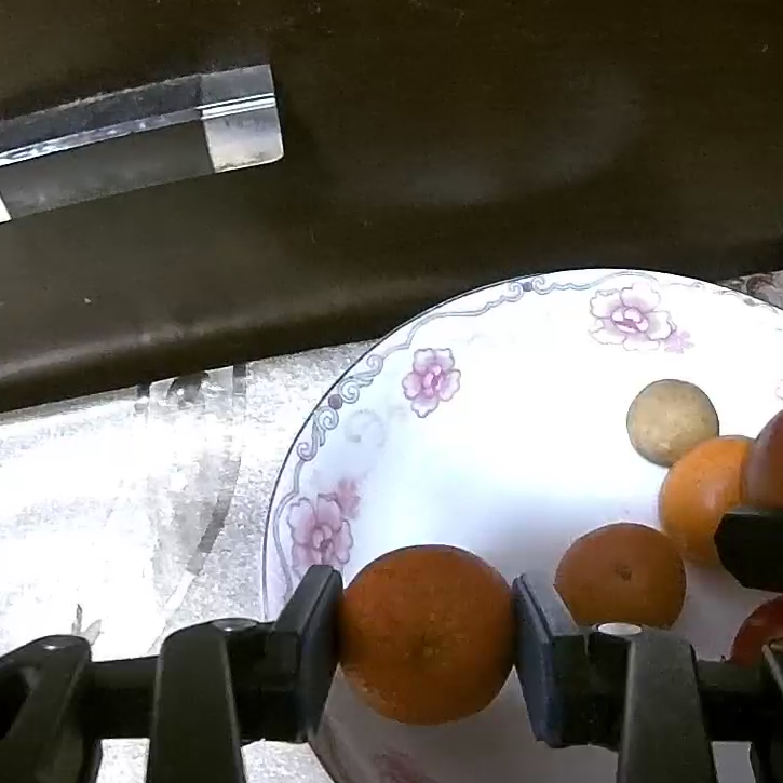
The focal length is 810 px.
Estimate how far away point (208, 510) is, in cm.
22.0
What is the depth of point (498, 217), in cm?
24.0
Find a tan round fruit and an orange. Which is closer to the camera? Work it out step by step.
Tan round fruit: at (672, 414), depth ≈ 20.8 cm
Orange: at (426, 619), depth ≈ 13.1 cm
Comparison: 13.1 < 20.8
Closer: orange
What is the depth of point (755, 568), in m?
0.158
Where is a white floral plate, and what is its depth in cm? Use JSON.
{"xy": [480, 428], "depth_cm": 22.5}
